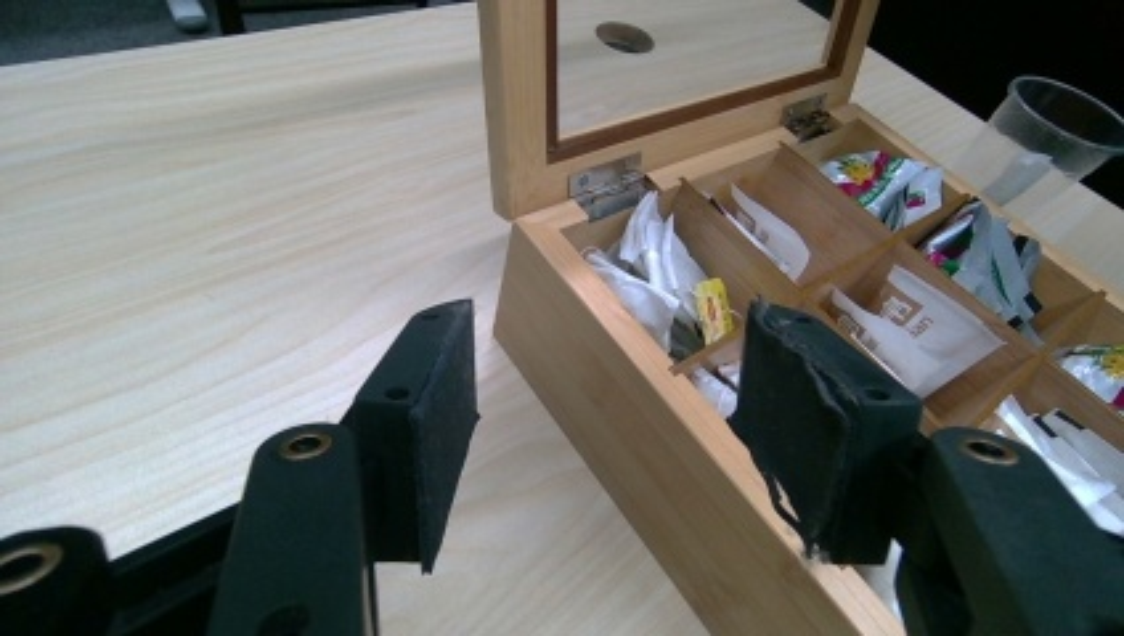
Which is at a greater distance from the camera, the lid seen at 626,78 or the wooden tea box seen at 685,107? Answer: lid
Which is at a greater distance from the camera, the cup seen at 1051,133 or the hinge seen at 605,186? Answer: cup
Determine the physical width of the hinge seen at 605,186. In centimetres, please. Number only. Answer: 1.9
